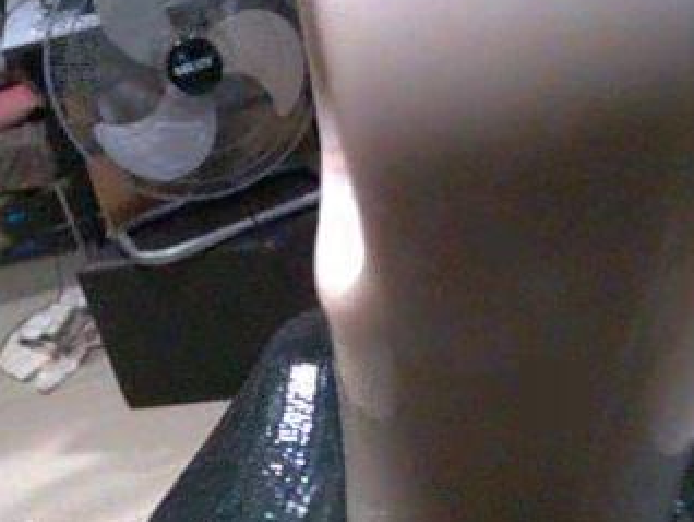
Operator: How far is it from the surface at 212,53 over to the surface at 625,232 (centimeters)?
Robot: 145.3 cm
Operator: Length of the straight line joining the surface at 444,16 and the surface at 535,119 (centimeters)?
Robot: 0.9 cm
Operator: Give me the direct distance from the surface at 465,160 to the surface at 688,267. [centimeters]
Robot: 1.8 cm
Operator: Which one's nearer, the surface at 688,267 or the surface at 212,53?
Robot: The surface at 688,267
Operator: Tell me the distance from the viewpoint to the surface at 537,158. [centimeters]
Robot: 5.6 cm
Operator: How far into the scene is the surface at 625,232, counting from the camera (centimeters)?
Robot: 5.8 cm
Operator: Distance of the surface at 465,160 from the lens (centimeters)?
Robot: 5.7 cm
